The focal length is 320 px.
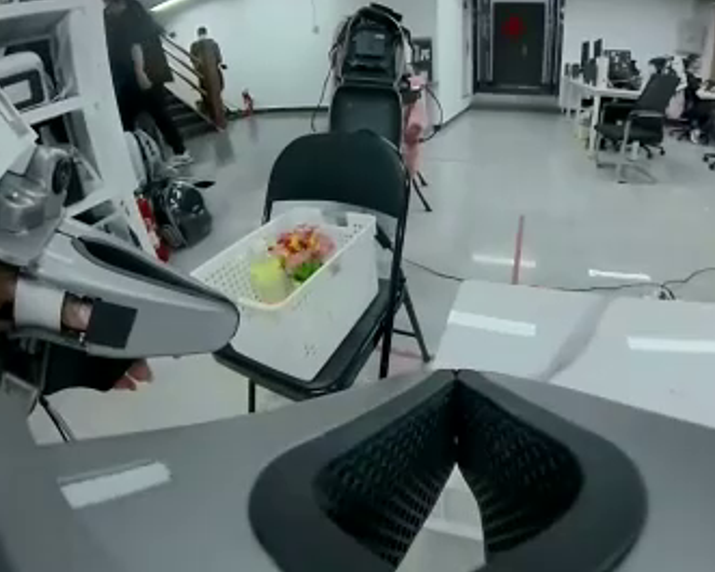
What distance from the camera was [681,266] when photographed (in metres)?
1.16

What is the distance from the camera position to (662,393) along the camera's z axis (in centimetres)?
42.9

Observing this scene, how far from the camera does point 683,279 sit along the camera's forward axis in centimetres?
109.4

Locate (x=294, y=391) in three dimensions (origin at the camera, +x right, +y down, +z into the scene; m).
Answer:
(-0.129, 0.213, 0.689)

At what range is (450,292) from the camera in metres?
1.44

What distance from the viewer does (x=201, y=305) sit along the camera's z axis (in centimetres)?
17.1

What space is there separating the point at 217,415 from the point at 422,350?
0.73m

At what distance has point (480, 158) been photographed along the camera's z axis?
2.87m

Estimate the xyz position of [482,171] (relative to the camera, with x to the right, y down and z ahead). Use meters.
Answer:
(1.065, -0.984, 2.564)

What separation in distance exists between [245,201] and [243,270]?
2029mm

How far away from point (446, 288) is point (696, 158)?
148.38 inches

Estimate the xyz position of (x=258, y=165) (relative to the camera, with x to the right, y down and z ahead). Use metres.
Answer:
(-1.061, -1.183, 3.273)

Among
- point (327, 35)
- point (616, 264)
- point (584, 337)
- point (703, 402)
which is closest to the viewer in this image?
point (703, 402)

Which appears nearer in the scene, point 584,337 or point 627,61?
point 584,337

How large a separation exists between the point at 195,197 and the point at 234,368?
5.549ft

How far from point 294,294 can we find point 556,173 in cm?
269.6

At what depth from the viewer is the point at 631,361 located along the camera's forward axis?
50.0 centimetres

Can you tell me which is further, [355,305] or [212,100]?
[212,100]

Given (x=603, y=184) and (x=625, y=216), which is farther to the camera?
(x=603, y=184)

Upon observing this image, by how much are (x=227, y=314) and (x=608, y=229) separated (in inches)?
82.21

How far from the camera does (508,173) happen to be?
246.7 cm

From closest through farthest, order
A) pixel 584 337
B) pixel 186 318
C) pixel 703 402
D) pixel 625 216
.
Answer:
pixel 186 318
pixel 703 402
pixel 584 337
pixel 625 216

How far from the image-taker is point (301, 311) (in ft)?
1.92
